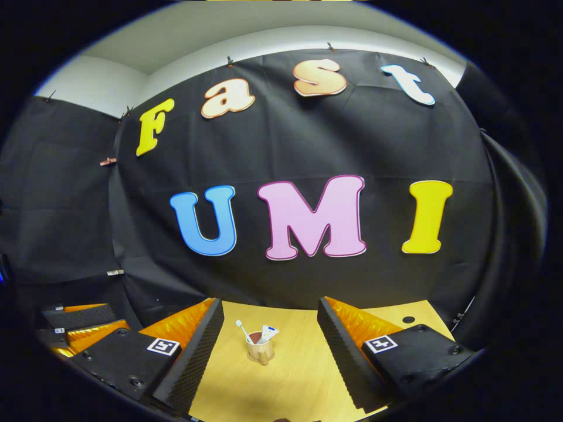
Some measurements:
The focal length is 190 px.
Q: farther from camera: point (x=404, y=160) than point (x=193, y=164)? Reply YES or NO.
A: NO.
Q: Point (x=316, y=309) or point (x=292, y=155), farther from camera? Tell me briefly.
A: I think point (x=316, y=309).
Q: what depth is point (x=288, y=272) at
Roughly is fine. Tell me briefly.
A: 696 mm.
